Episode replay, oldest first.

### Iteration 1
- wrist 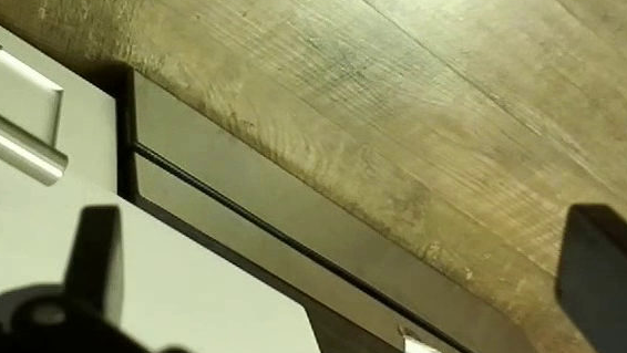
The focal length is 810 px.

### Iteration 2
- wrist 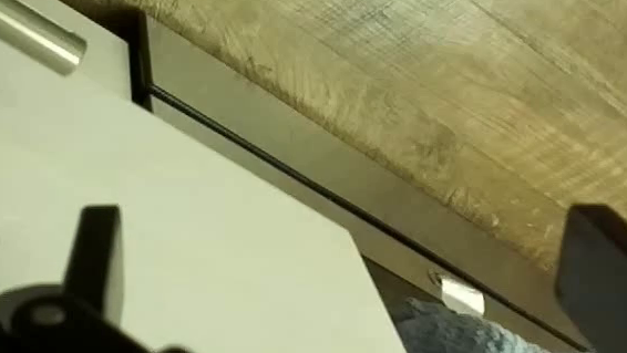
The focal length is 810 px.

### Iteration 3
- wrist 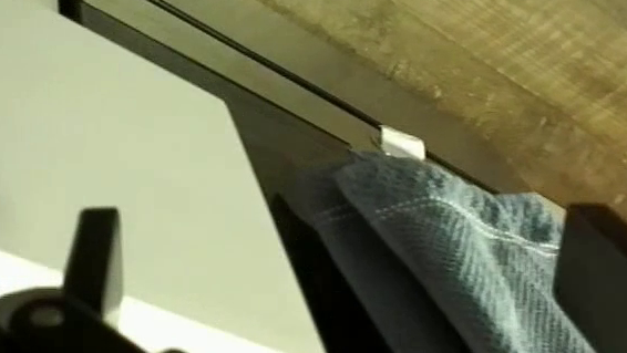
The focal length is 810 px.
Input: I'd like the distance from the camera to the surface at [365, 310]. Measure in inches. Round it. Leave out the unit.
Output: 20
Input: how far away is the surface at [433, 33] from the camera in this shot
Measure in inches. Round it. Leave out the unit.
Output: 48
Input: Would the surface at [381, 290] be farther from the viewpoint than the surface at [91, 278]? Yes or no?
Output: yes
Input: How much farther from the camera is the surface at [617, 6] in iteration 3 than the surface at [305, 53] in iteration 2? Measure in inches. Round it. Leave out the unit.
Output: 8
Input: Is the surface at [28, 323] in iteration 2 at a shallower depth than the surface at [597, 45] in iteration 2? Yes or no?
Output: yes
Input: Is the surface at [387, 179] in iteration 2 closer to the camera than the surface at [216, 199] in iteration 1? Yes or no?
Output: no
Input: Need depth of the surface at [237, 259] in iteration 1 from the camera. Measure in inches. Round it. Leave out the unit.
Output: 31
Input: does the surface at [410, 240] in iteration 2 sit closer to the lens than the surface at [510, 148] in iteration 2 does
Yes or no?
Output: yes
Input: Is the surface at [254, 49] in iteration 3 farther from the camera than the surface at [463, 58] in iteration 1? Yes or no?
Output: no
